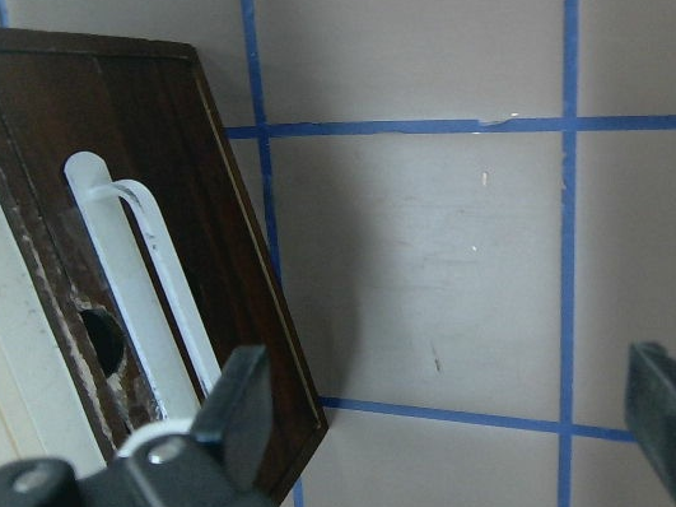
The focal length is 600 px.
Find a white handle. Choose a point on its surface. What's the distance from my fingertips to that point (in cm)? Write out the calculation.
Where the fingertips would meet: at (446, 357), depth: about 15.9 cm
White handle: at (97, 195), depth: about 32.8 cm
Forward = object depth - fingertip depth = 32.8 - 15.9 = 16.9 cm
Right of the fingertips: about -18.0 cm
Down from the fingertips: about -4.8 cm
Total distance = sqrt(forward^2 + right^2 + down^2) = sqrt(16.9^2 + (-18.0)^2 + (-4.8)^2) = 25.2 cm
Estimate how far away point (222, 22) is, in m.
0.458
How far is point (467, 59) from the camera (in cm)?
41.9
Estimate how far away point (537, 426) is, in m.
0.471
